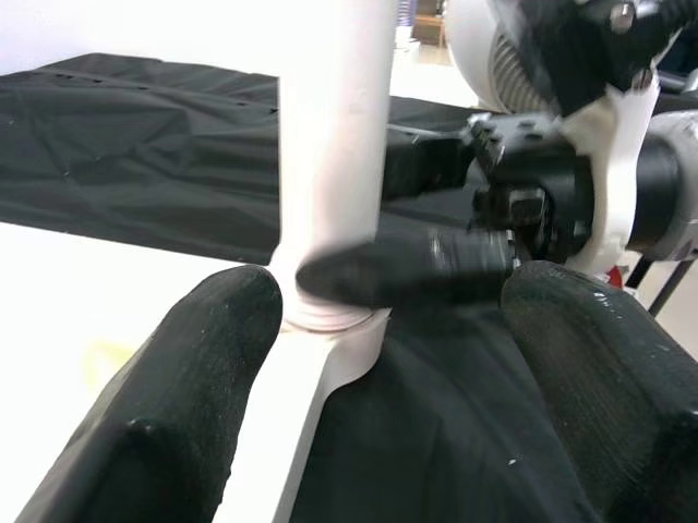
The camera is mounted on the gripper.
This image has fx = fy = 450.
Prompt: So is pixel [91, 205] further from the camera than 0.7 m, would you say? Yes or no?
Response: No.

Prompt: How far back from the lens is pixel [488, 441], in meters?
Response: Roughly 0.176 m.

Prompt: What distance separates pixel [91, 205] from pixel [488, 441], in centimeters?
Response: Roughly 29.0 cm.

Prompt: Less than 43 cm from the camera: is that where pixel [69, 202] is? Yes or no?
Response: Yes.

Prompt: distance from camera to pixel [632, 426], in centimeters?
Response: Roughly 6.0 cm.

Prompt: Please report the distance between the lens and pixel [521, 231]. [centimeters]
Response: Roughly 15.6 cm.

